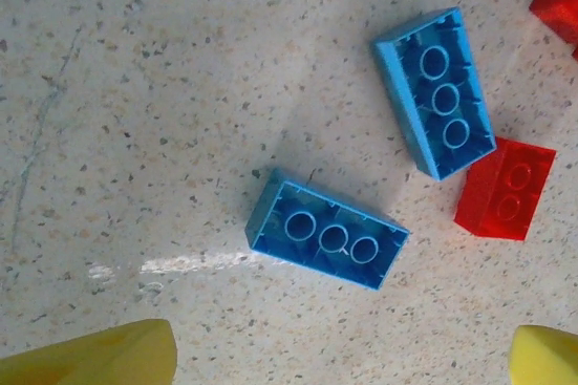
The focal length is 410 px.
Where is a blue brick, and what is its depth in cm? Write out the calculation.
Pixel: (423, 56)
Endpoints: (395, 110), (479, 81)
Span in the image = √((479 - 395)² + (110 - 81)²) = 89 px
Actual span ≈ 3.7 cm
Depth = focal length · actual span / span in the image = 410 · 3.7 / 89 = 17.0 cm
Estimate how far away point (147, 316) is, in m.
0.179
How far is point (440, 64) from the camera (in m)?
0.164
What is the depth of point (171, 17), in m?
0.146
